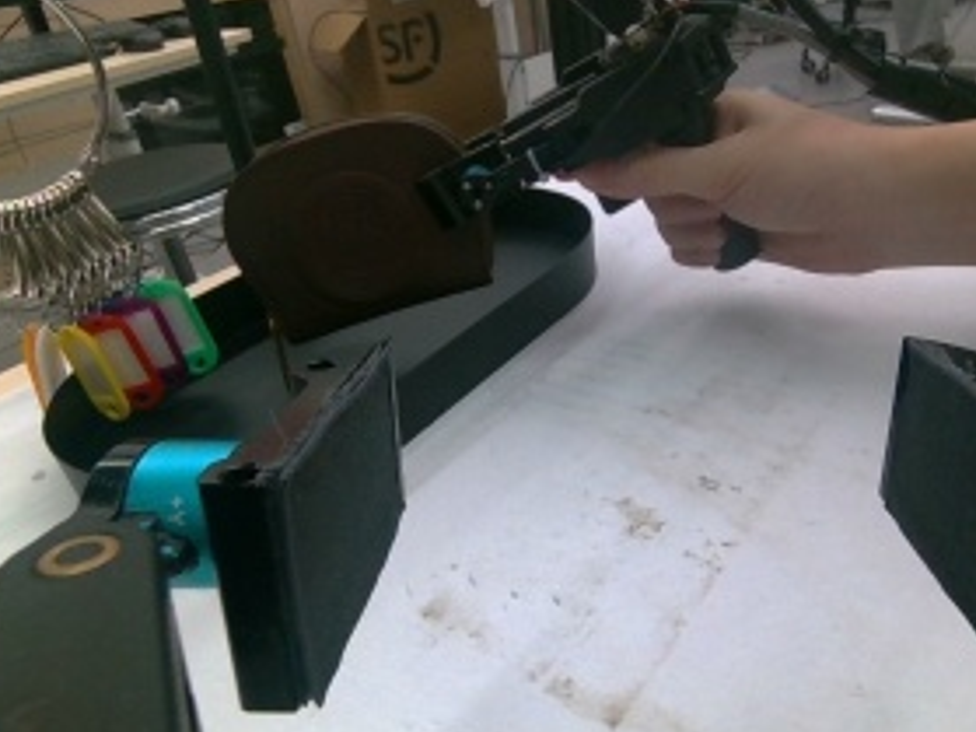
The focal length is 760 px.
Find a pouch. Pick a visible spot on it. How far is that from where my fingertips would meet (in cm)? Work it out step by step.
Where the fingertips would meet: pixel (642, 432), depth ≈ 11.4 cm
Pouch: pixel (344, 225), depth ≈ 32.2 cm
Forward = object depth - fingertip depth = 32.2 - 11.4 = 20.8 cm
Right of the fingertips ≈ -10.9 cm
Down from the fingertips ≈ -7.4 cm
Distance = √(forward² + right² + down²) = √(20.8² + (-10.9)² + (-7.4)²) = 24.6 cm
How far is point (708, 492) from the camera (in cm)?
27.7
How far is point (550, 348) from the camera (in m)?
0.371
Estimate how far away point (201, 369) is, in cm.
35.5
